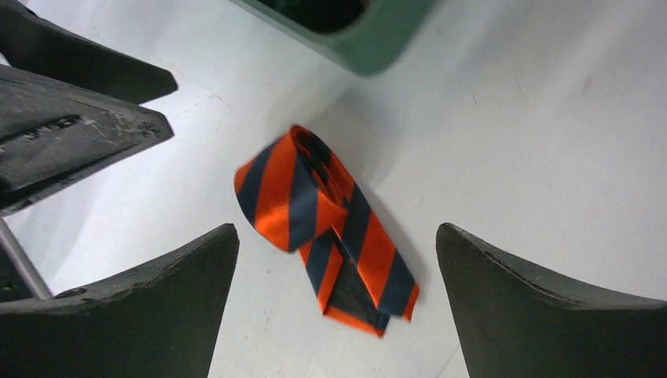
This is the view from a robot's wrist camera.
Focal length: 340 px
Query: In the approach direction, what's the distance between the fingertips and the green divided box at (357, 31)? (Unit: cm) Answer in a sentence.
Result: For the fingertips to be even with the green divided box at (357, 31), the arm must advance 10.5 centimetres.
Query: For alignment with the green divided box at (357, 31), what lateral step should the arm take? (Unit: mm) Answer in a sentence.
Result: Centering the tool tip on the green divided box at (357, 31) calls for a sideways translation of 12 millimetres to the right.
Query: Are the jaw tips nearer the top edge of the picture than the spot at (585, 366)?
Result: Yes.
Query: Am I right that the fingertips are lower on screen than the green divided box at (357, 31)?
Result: Yes.
